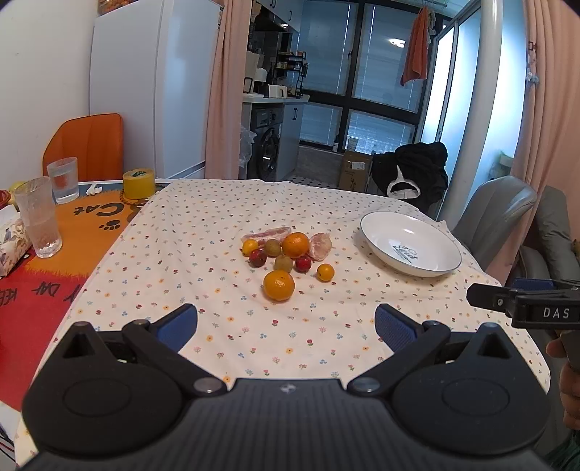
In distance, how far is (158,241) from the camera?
0.412 m

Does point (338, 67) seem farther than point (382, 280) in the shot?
Yes

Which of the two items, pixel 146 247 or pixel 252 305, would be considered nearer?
pixel 252 305

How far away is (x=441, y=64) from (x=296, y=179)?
6.530 feet

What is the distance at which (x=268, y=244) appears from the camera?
425 mm

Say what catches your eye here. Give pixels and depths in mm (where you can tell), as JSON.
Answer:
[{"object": "yellow tape roll", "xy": [137, 183], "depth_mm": 540}, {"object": "orange chair", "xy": [85, 143], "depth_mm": 900}, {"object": "empty white plate", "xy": [411, 249], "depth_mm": 497}, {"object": "tissue box", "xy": [11, 238]}, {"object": "small orange fruit", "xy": [325, 272], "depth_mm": 387}]

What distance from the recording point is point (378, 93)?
2.497 meters

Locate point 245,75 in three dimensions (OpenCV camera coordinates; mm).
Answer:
(-283, -1148, 1592)

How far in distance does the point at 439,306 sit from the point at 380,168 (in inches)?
45.14

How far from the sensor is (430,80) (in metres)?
2.103

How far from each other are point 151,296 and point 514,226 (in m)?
1.228

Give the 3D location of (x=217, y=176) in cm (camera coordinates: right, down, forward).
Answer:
(-37.8, -35.6, 140.5)

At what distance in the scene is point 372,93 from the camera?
2.523 meters

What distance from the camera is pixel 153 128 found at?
37.44 inches

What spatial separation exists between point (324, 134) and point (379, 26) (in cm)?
148.9

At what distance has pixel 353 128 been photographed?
280.2cm

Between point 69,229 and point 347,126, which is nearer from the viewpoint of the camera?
point 69,229

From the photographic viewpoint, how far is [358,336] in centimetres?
31.0
